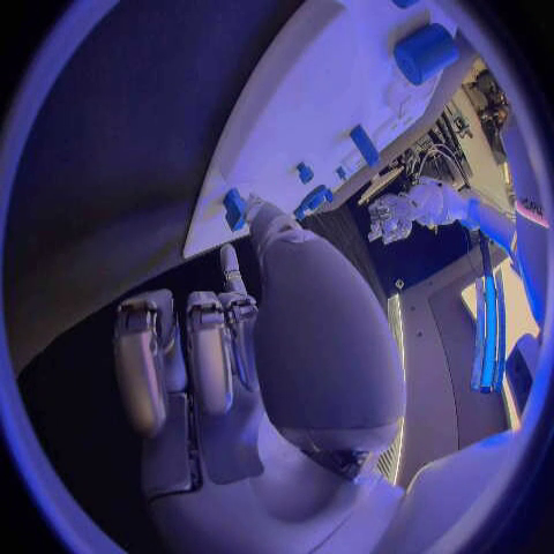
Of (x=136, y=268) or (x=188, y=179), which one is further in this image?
(x=136, y=268)

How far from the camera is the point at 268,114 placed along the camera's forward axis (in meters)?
0.066

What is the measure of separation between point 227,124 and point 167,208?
6.7 cm

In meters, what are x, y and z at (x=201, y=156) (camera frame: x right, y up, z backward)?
(-0.047, 0.063, -0.084)

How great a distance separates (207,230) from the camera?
158mm

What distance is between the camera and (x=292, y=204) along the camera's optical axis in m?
0.266

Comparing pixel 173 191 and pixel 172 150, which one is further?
pixel 173 191

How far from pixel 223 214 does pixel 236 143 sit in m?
0.081

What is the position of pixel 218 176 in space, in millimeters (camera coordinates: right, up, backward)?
(-40, 61, -103)

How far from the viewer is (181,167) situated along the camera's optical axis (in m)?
0.081

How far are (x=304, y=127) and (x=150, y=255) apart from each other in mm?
164

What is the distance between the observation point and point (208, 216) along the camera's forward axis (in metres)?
0.139

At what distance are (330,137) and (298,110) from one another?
0.064 m

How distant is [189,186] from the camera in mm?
99

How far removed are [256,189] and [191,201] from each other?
2.55 inches

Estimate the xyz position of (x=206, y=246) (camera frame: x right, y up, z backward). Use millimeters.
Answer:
(-86, 31, -188)

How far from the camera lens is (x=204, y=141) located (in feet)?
0.250

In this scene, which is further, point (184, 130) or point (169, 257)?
point (169, 257)

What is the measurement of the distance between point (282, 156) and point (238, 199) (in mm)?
46

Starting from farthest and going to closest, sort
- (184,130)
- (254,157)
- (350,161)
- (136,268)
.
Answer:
(350,161)
(136,268)
(254,157)
(184,130)

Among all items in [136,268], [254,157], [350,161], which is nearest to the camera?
[254,157]

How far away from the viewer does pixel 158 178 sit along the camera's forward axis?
74 mm

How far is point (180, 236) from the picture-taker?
14.0 cm
